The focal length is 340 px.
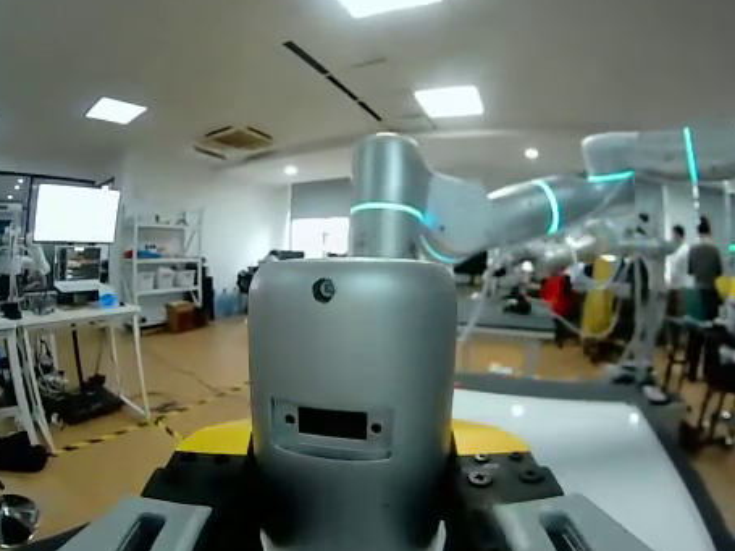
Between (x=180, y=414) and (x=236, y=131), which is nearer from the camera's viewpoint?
(x=180, y=414)

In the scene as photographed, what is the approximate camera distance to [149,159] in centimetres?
404.9

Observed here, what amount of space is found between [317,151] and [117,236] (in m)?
3.076

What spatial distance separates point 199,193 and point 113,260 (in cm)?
173.6

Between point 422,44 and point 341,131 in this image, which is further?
point 341,131

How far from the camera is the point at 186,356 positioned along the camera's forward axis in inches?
121.61

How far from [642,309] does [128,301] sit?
5.384m

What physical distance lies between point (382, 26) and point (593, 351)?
3.971 meters

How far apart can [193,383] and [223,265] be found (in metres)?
3.151

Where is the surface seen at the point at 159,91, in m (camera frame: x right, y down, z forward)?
(-1.962, -1.755, 2.456)

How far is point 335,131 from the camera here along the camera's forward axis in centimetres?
399.5

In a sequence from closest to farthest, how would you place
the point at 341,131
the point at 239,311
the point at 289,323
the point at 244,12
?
the point at 289,323
the point at 244,12
the point at 341,131
the point at 239,311

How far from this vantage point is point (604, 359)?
3.100m

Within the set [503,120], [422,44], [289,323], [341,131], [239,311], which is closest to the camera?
[289,323]

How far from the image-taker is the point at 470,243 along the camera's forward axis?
0.483 meters

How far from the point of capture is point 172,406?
1987 mm

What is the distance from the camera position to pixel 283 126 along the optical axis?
3.744 m

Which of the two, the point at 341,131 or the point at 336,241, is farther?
the point at 336,241

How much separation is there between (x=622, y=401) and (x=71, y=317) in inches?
86.19

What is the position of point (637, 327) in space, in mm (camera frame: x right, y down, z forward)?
(1793, 341, 1734)

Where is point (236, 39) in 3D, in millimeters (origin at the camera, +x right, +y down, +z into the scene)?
(-950, -1741, 1945)

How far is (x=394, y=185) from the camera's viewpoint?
0.430 metres

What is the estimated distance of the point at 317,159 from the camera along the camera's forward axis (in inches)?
188.32
